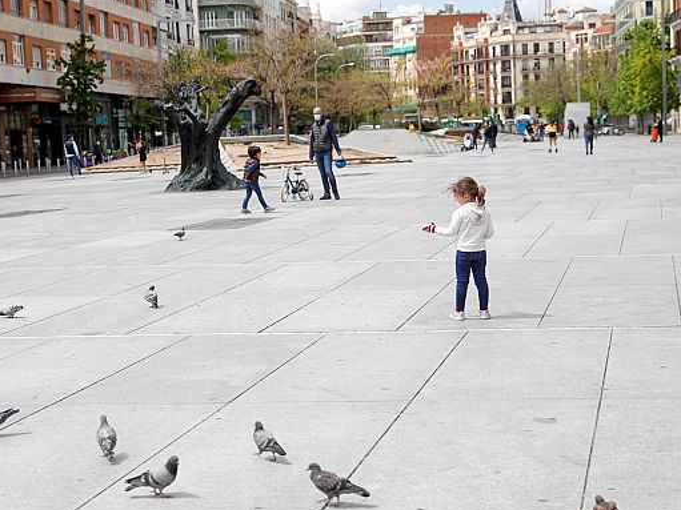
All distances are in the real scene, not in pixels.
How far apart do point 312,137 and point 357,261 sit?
11238mm

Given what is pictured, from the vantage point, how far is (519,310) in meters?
10.6

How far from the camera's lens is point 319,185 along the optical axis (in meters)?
34.7

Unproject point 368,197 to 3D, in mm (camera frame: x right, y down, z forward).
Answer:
(609, -1247, 27527)

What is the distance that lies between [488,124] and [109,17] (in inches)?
969

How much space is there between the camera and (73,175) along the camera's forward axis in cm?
5329

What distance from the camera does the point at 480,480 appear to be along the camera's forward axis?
18.8ft

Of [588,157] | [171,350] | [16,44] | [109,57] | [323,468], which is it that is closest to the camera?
[323,468]

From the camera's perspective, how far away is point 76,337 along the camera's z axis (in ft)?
33.2

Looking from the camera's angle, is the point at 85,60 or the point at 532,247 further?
the point at 85,60

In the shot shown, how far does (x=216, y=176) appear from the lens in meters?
33.2

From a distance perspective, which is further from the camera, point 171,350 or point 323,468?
point 171,350

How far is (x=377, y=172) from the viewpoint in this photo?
43804 millimetres

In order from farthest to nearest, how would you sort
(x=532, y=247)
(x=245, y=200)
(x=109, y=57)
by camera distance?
(x=109, y=57) → (x=245, y=200) → (x=532, y=247)

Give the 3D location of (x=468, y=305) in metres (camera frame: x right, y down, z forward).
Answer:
(1.12, 0.44, 11.07)

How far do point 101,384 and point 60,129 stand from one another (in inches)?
2641

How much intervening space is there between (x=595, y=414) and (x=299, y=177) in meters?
21.9

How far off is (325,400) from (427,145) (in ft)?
203

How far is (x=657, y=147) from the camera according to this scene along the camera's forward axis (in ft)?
201

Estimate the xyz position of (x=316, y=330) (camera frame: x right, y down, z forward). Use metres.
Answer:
(-0.19, 0.61, 10.07)

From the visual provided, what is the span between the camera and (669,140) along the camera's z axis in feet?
251

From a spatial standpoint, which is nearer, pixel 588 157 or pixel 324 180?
pixel 324 180

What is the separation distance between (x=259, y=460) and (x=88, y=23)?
71.2 meters
